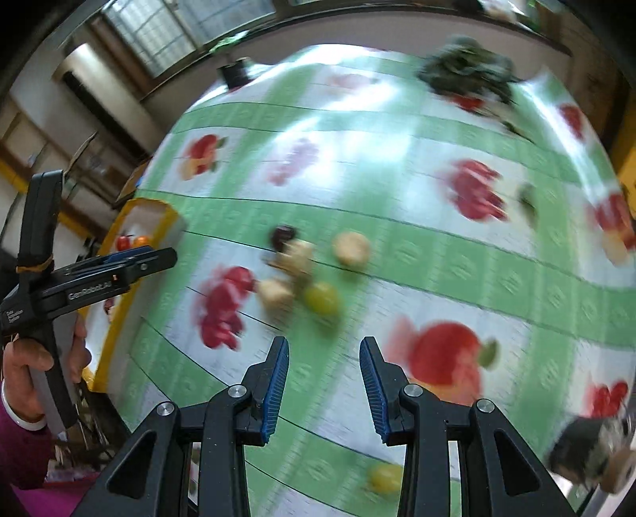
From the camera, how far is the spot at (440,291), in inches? 7.1 in.
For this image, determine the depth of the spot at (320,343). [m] 0.193 m.
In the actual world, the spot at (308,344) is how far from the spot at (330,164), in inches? 7.9 in.
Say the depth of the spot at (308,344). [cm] 19.5 cm.
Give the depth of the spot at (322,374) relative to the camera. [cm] 18.3 cm.
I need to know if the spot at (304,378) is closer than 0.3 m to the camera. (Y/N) Y.
